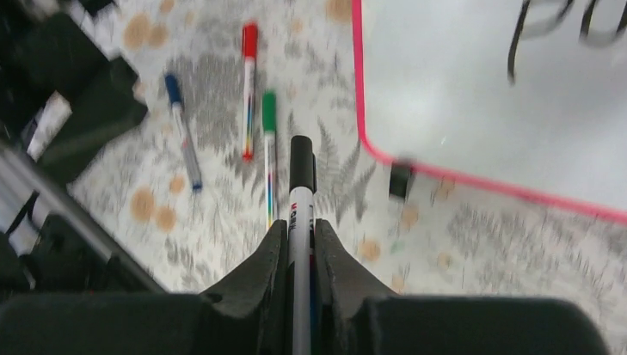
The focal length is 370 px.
Operator: Please report the distance between the lens and pixel [564, 52].
Robot: 184 mm.
Operator: What's the depth to the black marker at [300, 188]?
Robot: 148 mm.
Operator: Checking: how far is pixel [174, 134] from my camera right now?
Robot: 409 mm.
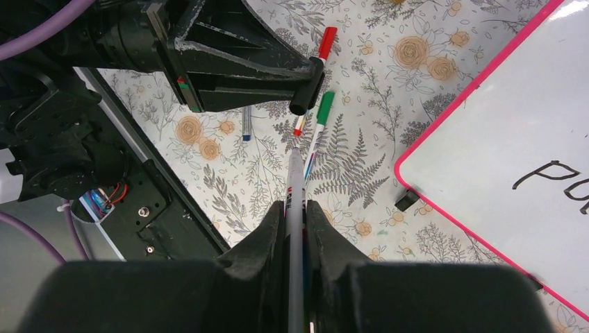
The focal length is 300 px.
Operator: Please report the distance between the lens and the pale marker at [294, 176].
Robot: 148 mm.
Operator: What's the depth to pixel [119, 45]?
Robot: 204 mm.
Operator: Checking: how far is the red-capped pen at [324, 38] from my camera right now?
Robot: 368 mm.
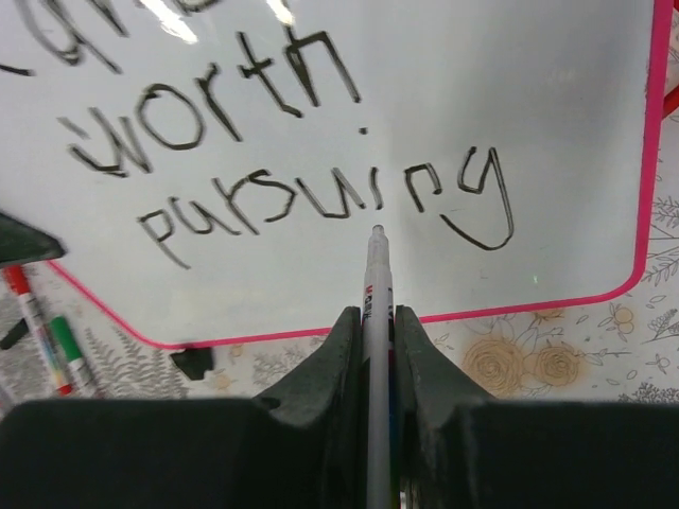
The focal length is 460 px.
Operator: Please report the distance between the lens and pixel [615, 81].
Robot: 169 mm.
Operator: What's the depth to the white marker at [377, 280]?
Robot: 142 mm.
Operator: Checking: how far is pixel [250, 198] from my camera right now?
Robot: 243 mm.
